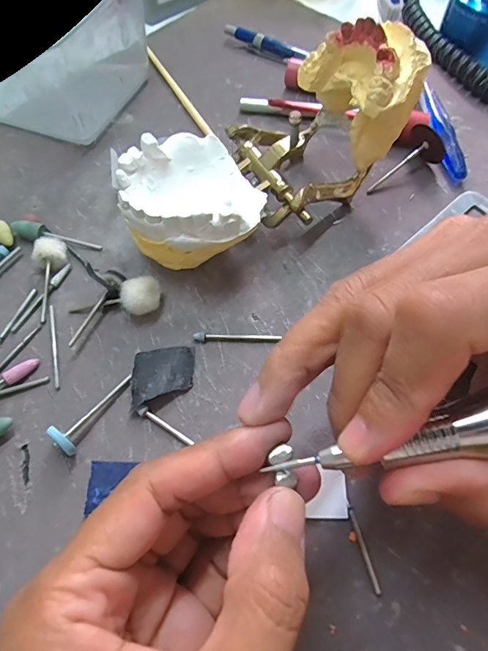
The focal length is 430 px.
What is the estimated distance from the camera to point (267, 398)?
126 millimetres

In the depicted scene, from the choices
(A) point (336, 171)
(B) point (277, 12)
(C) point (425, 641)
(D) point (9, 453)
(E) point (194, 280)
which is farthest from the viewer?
(B) point (277, 12)

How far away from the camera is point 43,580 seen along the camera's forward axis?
109mm

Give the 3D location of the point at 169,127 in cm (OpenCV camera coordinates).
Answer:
(-4.8, -12.8, 27.5)

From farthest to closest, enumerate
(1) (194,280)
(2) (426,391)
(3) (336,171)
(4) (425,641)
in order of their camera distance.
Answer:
(3) (336,171) → (1) (194,280) → (4) (425,641) → (2) (426,391)

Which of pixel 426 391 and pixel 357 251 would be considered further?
pixel 357 251

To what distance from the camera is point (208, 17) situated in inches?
13.35

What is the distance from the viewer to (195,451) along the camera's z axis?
125 millimetres

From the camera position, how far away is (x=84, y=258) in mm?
227

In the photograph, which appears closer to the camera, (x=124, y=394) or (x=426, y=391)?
(x=426, y=391)

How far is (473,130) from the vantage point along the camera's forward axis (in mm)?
274

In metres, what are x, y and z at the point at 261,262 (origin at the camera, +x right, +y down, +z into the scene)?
(0.010, -0.033, 0.226)

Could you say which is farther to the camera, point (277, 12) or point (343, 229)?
point (277, 12)

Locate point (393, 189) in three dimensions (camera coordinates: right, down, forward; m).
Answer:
(0.087, -0.079, 0.249)

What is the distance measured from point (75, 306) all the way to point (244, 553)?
15.2 centimetres

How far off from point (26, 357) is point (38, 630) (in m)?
0.126

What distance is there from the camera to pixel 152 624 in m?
0.128

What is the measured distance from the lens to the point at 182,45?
31.7 centimetres

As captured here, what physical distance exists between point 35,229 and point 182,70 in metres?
0.165

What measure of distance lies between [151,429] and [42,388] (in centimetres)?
5.5

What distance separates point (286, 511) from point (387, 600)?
7.5 centimetres

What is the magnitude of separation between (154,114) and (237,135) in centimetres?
8.4

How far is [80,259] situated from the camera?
22.7 centimetres
